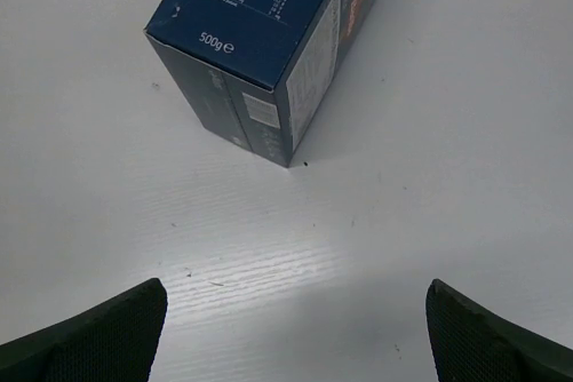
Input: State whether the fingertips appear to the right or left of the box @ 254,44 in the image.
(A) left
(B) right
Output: (B)
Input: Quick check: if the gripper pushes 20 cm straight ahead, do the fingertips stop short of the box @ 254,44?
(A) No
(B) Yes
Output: (A)
